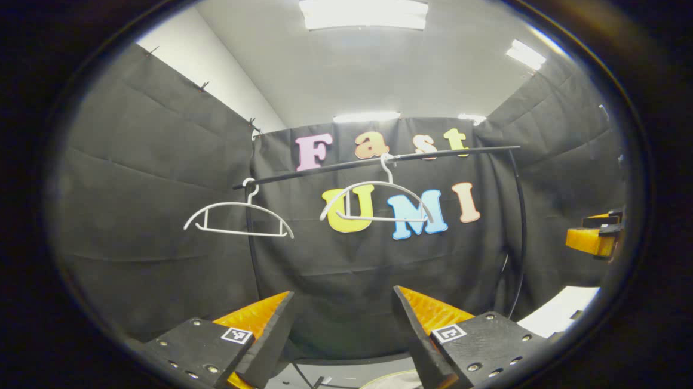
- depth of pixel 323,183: 1.28 metres.
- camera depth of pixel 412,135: 1.32 metres.
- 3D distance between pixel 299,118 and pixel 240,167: 1.89 metres.
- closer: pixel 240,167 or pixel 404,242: Pixel 404,242.
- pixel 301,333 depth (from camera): 0.92 metres.
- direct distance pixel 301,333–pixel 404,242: 0.98 metres.
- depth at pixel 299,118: 2.74 metres.
